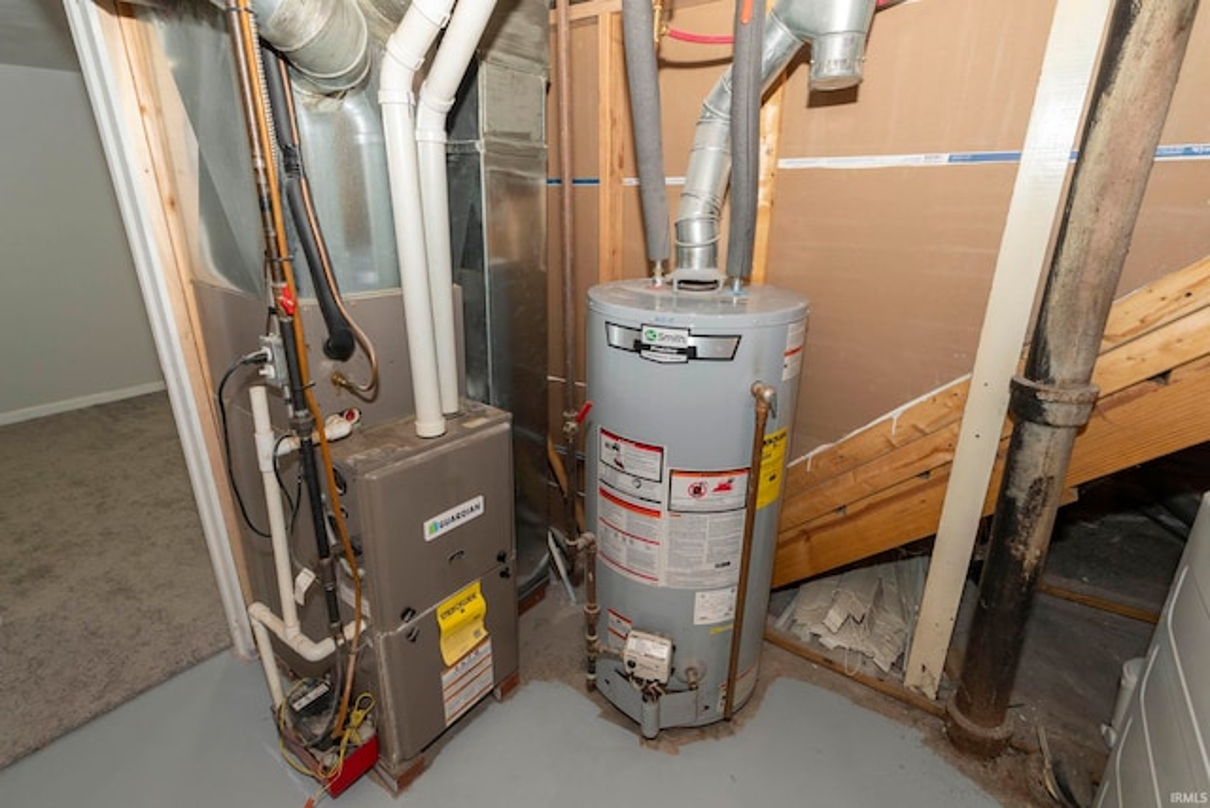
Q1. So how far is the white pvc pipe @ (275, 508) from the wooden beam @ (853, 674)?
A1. 2.10m

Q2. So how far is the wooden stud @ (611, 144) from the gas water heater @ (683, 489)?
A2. 1.40m

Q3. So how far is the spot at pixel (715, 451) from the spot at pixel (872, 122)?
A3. 1.16m

